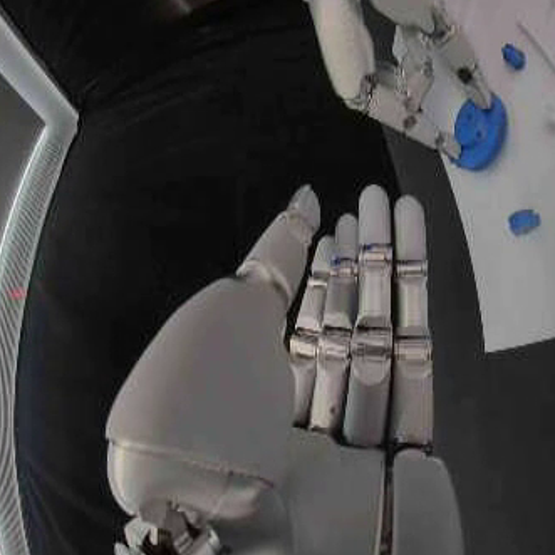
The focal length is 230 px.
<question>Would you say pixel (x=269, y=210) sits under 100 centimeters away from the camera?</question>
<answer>Yep</answer>
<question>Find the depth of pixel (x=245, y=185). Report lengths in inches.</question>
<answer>Roughly 29.3 inches</answer>
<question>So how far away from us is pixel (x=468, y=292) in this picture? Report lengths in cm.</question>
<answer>Roughly 20.2 centimeters</answer>
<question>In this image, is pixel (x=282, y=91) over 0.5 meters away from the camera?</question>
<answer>Yep</answer>
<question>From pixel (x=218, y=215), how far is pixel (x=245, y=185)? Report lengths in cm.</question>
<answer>Roughly 12.3 centimeters</answer>
